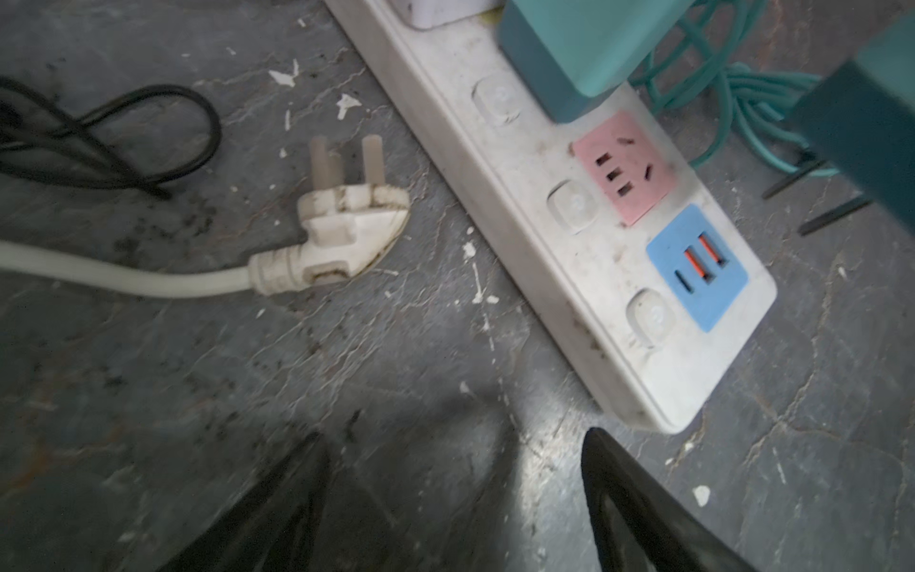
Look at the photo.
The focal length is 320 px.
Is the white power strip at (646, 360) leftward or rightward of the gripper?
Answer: Right for the white power strip at (646, 360).
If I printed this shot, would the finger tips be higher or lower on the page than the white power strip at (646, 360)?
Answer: In the shot, the finger tips appear lower than the white power strip at (646, 360).
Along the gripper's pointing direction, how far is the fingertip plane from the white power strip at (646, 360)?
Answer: Looks like 1.6 centimeters.
